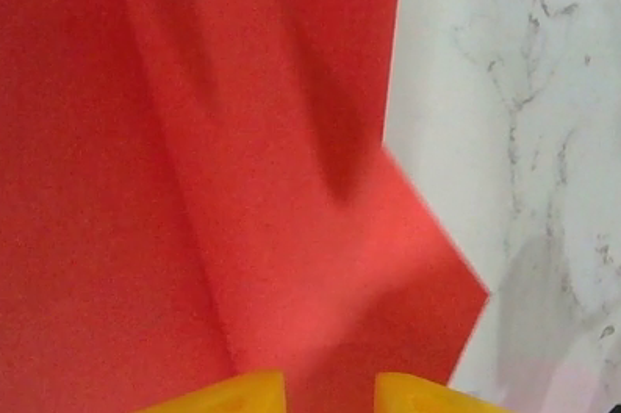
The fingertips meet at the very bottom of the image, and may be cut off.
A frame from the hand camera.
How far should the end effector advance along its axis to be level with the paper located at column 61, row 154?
0.019m.

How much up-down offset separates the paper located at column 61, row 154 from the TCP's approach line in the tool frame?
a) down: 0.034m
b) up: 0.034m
b

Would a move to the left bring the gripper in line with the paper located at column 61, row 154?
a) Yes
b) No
a

